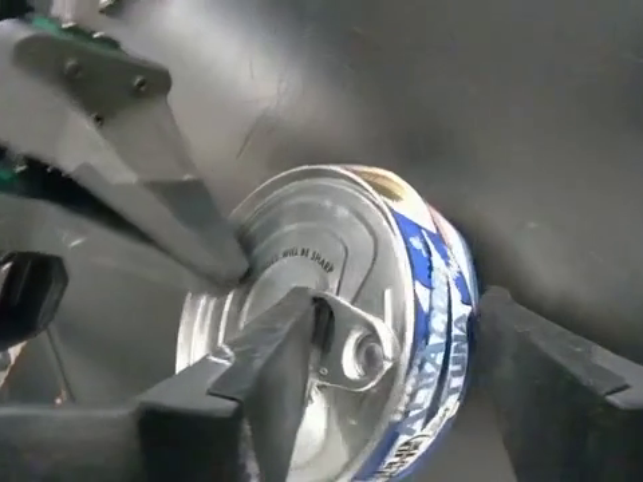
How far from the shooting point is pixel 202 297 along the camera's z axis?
0.464 feet

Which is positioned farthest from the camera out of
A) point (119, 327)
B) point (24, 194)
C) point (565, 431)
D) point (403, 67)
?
point (119, 327)

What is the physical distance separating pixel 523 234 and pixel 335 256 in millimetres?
83

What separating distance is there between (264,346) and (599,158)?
0.135 metres

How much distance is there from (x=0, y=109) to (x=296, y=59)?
159 mm

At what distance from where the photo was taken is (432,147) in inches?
7.32

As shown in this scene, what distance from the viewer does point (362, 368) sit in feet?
0.341

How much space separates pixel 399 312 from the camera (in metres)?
0.101

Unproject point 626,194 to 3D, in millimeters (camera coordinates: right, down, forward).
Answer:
(102, -16, 140)

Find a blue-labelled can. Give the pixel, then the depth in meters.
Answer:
(375, 334), 0.101 meters

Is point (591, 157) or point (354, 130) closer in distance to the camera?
point (591, 157)

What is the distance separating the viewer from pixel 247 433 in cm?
6.3

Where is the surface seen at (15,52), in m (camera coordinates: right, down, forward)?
(-0.071, -0.044, 0.110)

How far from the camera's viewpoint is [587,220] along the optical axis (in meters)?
0.146

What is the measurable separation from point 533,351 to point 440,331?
31 millimetres

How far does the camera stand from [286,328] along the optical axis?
3.33 inches

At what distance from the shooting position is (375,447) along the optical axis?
0.102 m

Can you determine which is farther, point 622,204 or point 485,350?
point 622,204
